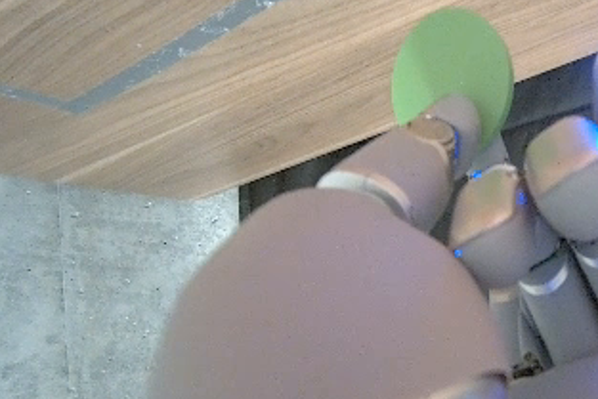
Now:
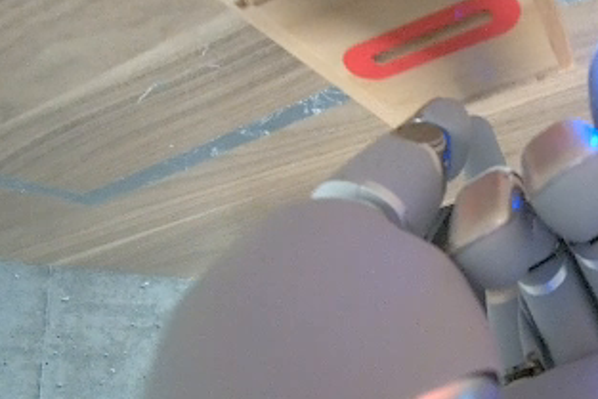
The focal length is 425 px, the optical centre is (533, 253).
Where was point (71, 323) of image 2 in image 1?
[84, 236]
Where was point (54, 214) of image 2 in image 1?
[48, 124]
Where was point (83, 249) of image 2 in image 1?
[82, 163]
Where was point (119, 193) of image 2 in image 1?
[102, 100]
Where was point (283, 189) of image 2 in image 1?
[256, 97]
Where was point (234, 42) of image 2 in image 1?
out of view
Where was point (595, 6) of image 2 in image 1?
out of view
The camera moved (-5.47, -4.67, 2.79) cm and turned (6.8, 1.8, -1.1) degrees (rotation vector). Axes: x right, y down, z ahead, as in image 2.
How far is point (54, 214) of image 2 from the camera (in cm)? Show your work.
In image 1: (48, 124)
Lens distortion: small, but non-square pixels can throw off triangulation
Depth ~ 40.6 cm
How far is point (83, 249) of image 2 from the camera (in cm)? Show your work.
In image 1: (82, 163)
Lens distortion: small, but non-square pixels can throw off triangulation
Depth ~ 49.0 cm
